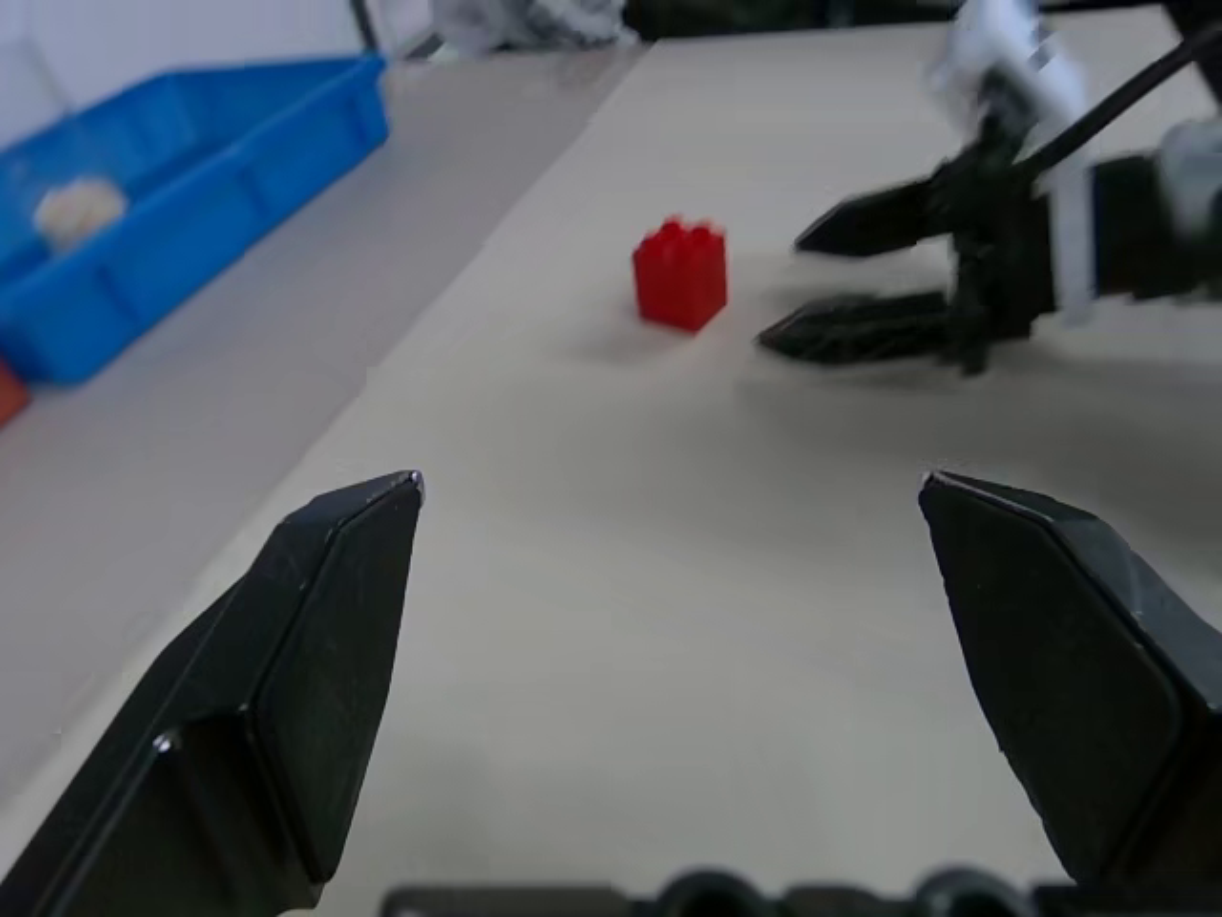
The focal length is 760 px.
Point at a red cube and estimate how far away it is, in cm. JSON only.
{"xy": [680, 276], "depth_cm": 32.7}
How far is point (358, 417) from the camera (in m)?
0.337
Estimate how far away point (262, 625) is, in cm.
6.4
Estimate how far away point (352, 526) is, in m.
0.078
